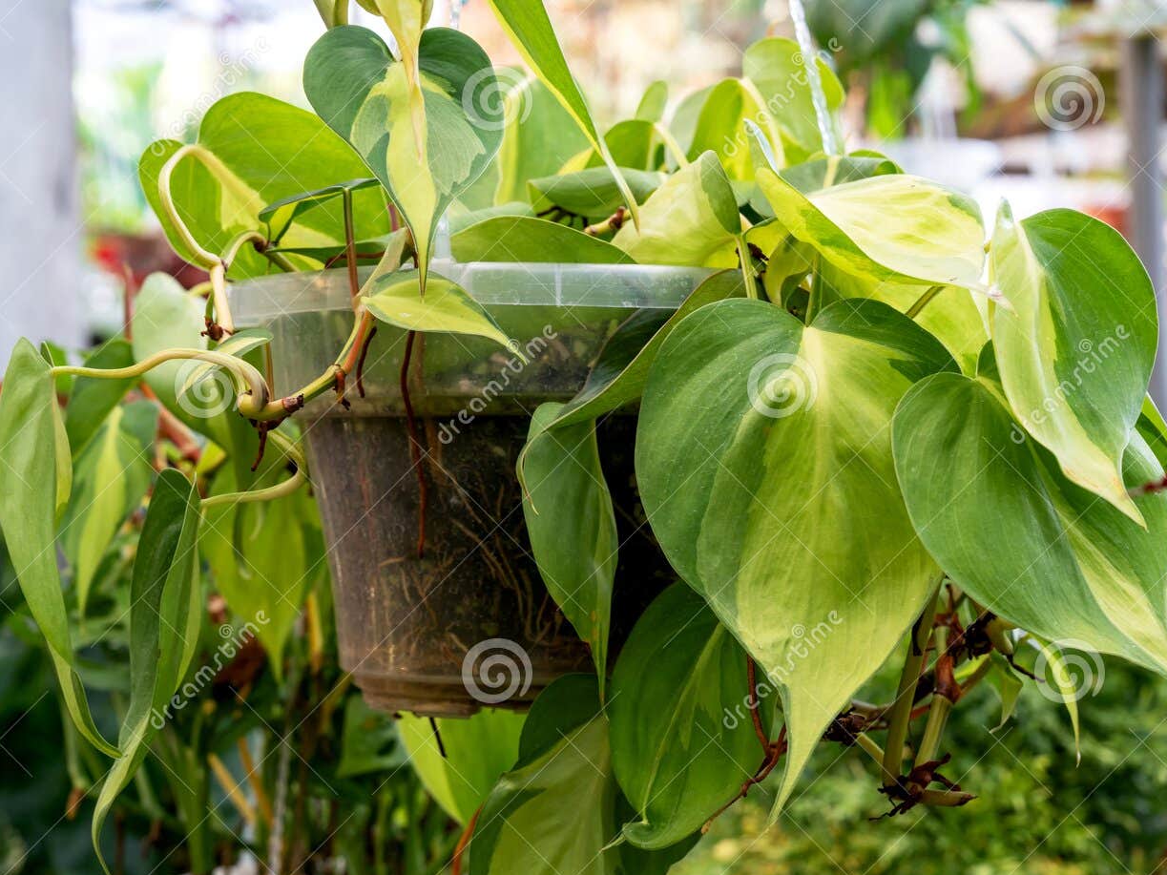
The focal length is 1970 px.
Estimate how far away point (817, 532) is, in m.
0.52
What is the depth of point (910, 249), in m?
0.52
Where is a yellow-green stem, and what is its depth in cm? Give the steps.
Location: (907, 691)
Endpoints: (886, 784), (938, 586)
Apparent size = √((938 - 886)² + (784 - 586)²) = 205 px
Physical size ≈ 6.0 cm
Depth = focal length · physical size / apparent size = 1970 · 6.0 / 205 = 57.7 cm
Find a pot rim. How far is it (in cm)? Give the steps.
Location: (480, 286)
Endpoints: (228, 291), (714, 272)
Apparent size = √((714 - 228)² + (291 - 272)²) = 486 px
Physical size ≈ 14.0 cm
Depth = focal length · physical size / apparent size = 1970 · 14.0 / 486 = 56.7 cm
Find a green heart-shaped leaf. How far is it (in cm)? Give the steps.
Location: (792, 488)
Endpoints: (764, 304), (787, 795)
Apparent size = √((787 - 764)² + (795 - 304)²) = 492 px
Physical size ≈ 13.0 cm
Depth = focal length · physical size / apparent size = 1970 · 13.0 / 492 = 52.1 cm
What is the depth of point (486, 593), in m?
0.59
